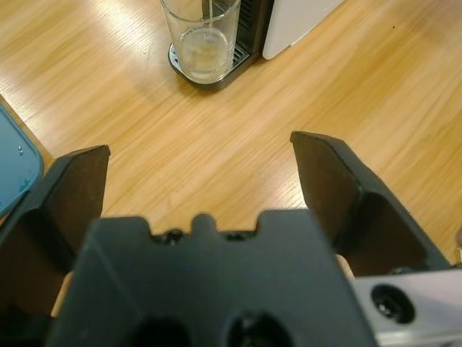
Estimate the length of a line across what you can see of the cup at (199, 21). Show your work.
True size ~ 6.6 cm
Edge pixels: (166, 17), (236, 26)
Size in pixels = sqrt((236 - 166)**2 + (26 - 17)**2) = 71 px
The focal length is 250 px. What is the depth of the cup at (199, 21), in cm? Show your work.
Depth = focal length * true size / size in pixels = 250 * 6.6 / 71 = 23.2 cm
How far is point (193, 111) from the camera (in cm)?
30.0
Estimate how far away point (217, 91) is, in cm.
30.6
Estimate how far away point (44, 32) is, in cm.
35.1
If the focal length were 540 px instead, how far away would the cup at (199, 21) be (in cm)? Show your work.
Depth = focal length * true size / size in pixels = 540 * 6.6 / 71 = 50.2 cm
